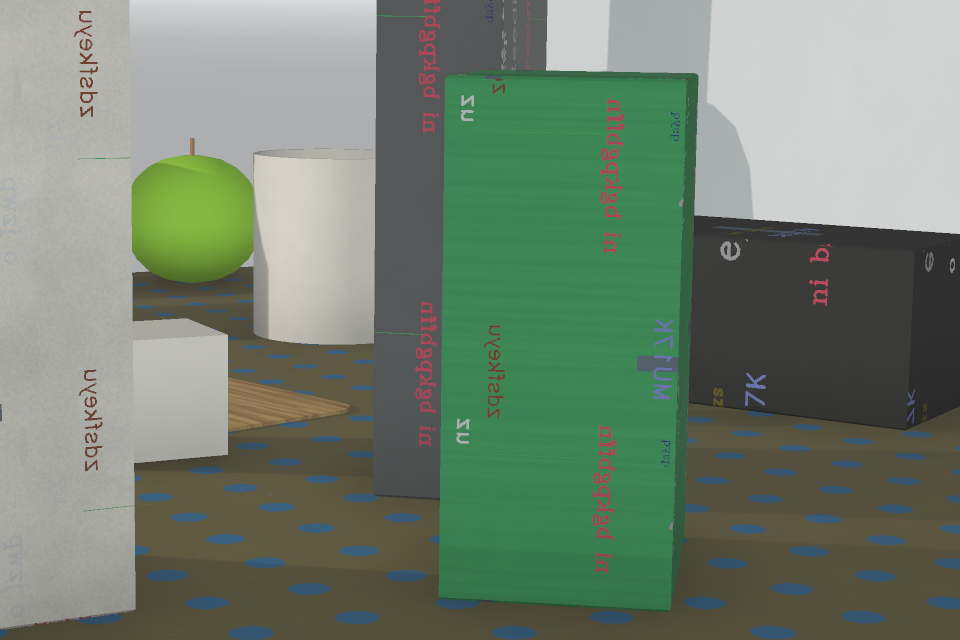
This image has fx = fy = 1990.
The camera is separated from the box at (566, 336) by 52.3 cm.
Relative to the spot at pixel (892, 282), the spot at pixel (229, 350) is further back by 17.1 cm.
Measured from the camera, the mug at (314, 245) is 96.0 cm away.
The spot at pixel (346, 177) lies at roughly 95.6 cm from the camera.
In camera coordinates, the spot at pixel (257, 333) has a depth of 99.0 cm.
Ranking the spot at pixel (35, 230) and the spot at pixel (613, 39) by depth, the farther comes out as the spot at pixel (613, 39).
The distance between the lens and the spot at pixel (810, 210) is 102.2 cm.
Going straight from the box at (566, 336) to the mug at (314, 245) covers 45.1 cm.
